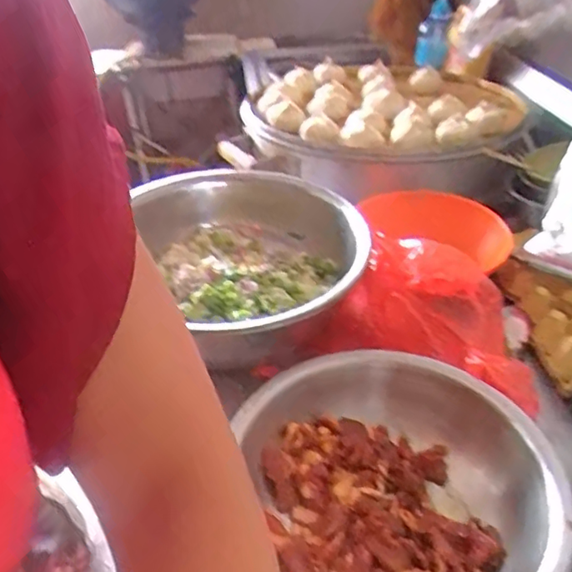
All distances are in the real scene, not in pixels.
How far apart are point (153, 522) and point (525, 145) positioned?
905 mm

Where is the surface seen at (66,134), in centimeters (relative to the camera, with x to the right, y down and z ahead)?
(-7.3, -5.0, 18.7)

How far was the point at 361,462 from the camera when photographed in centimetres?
56.4

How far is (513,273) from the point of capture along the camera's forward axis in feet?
2.484

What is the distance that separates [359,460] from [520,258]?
392 millimetres

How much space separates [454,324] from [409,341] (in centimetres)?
5.4

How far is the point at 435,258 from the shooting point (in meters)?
0.669

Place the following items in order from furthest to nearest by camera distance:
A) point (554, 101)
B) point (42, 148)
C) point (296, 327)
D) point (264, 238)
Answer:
1. point (554, 101)
2. point (264, 238)
3. point (296, 327)
4. point (42, 148)

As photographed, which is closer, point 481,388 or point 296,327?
point 481,388

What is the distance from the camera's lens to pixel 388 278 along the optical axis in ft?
2.248

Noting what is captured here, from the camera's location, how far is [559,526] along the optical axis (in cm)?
43.0

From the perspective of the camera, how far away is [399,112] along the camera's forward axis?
3.380 feet

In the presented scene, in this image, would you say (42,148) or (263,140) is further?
(263,140)

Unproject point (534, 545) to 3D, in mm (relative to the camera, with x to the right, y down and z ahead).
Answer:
(200, 210, 457)

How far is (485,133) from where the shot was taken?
40.78 inches

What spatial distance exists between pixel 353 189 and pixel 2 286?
78.5 centimetres

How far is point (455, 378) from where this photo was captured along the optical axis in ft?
1.878

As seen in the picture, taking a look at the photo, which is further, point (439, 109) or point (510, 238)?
point (439, 109)

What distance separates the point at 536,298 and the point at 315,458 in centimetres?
37.8

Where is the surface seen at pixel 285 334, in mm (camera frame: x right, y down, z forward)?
(-1, 60, 699)

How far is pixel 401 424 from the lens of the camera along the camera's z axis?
0.586 metres

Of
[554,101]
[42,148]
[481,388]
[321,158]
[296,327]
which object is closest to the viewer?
[42,148]

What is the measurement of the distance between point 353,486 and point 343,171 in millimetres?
556
